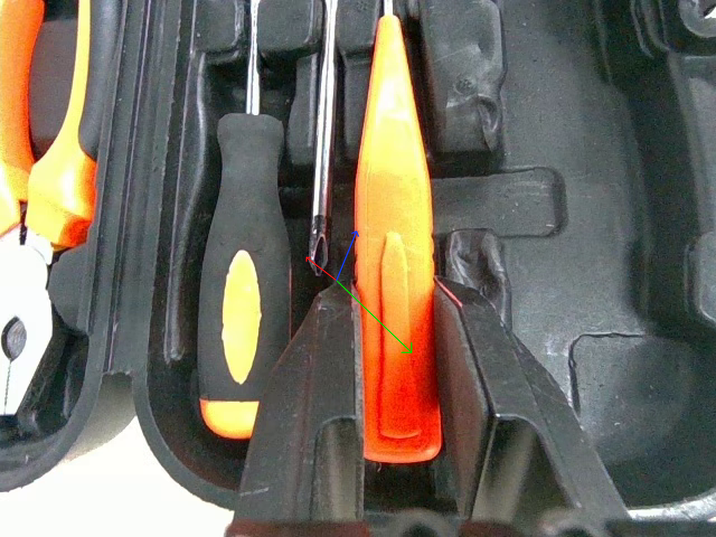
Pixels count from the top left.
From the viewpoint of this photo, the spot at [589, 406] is 10.1 cm away.
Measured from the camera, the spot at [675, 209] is 9.8 cm away.
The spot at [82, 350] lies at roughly 11.7 cm from the camera.
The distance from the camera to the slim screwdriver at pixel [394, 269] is 9.0 cm.
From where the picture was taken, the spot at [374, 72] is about 10.4 cm away.
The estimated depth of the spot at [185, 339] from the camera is 10.8 cm.
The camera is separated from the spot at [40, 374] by 11.2 cm.
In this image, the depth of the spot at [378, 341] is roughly 8.9 cm.
